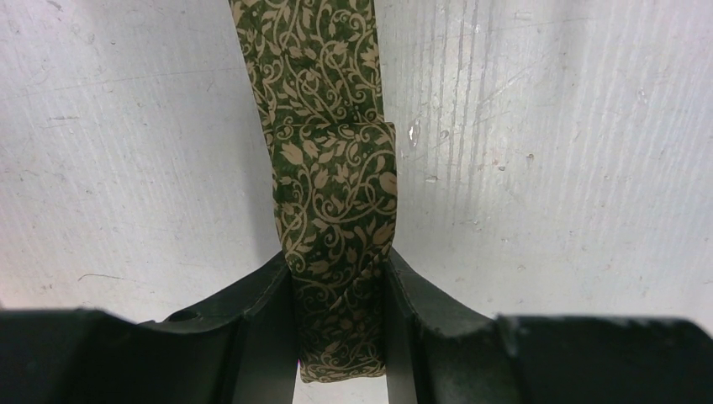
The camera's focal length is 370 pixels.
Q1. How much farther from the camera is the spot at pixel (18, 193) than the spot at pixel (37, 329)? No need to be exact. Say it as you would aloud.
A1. eleven centimetres

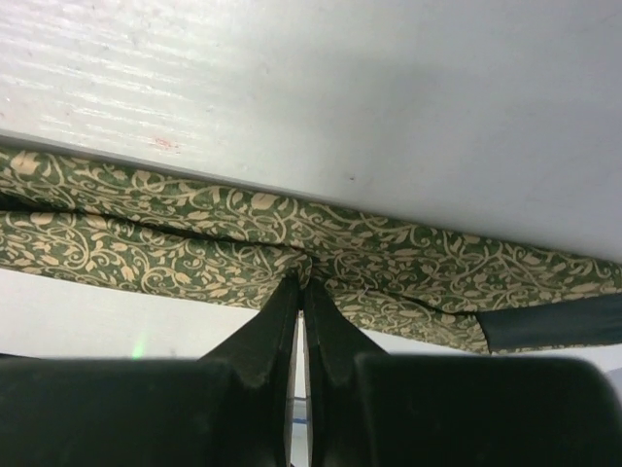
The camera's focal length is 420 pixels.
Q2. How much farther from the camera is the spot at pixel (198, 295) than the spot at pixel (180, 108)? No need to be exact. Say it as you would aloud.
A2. six centimetres

